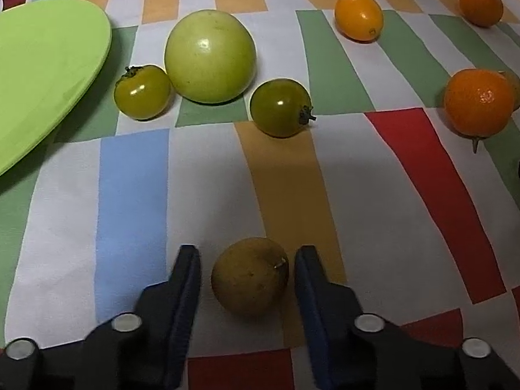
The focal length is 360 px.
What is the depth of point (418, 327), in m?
0.115
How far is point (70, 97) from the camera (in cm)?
17.3
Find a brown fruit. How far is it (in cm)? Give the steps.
Pixel: (250, 276)
Opposite edges: (232, 314), (268, 237)
Span in the image = sqrt((268 - 232)**2 + (314 - 237)**2) = 85 px
Actual span ~ 2.8 cm
Distance from the camera = focal length * actual span / span in the image = 360 * 2.8 / 85 = 11.9 cm
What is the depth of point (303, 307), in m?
0.099
